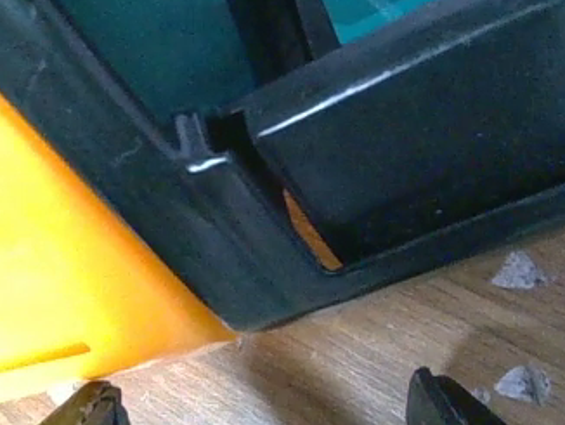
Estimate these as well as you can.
Prompt: Depth of point (x=470, y=422) from the viewer? No need to be exact.
Response: 3 inches

Prompt: How much is the distance from point (x=205, y=150) to point (x=470, y=422)? No need to be exact.
Response: 2 inches

Prompt: depth check: point (x=333, y=247) beyond point (x=155, y=401)?
Response: No

Prompt: What's the camera depth reading for point (x=212, y=73)? No need to be exact.
Response: 3 inches

Prompt: Give me the range from the camera to point (x=281, y=207). No need to be exact.
Response: 3 inches

Prompt: Any idea how far point (x=212, y=73) is from point (x=155, y=401)? No need to be exact.
Response: 3 inches

